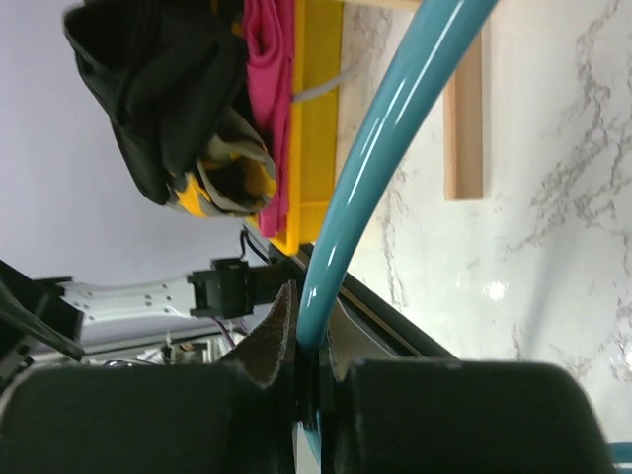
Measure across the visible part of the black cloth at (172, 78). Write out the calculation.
True size ≈ 13.5 cm
Endpoints: (107, 112), (244, 42)
Apparent size = √((244 − 107)² + (112 − 42)²) = 154 px
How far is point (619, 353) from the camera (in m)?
0.197
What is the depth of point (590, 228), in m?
0.205
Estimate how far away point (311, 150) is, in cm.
43.6
